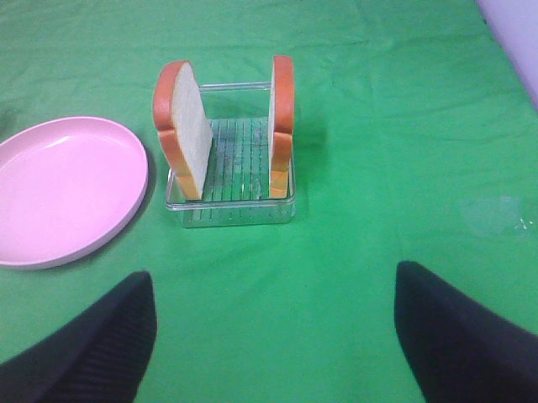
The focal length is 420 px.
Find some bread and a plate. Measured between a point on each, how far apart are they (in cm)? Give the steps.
Bread: pixel (181, 123), depth ≈ 41.5 cm
Plate: pixel (73, 172), depth ≈ 50.4 cm
Gap across the image ≈ 15.4 cm
Depth gap = 50.4 - 41.5 = 8.9 cm
Distance = √(gap across the image² + depth gap²) = √(15.4² + 8.9²) = 17.8 cm
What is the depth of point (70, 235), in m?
0.451
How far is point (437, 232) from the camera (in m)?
0.429
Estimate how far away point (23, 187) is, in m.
0.494
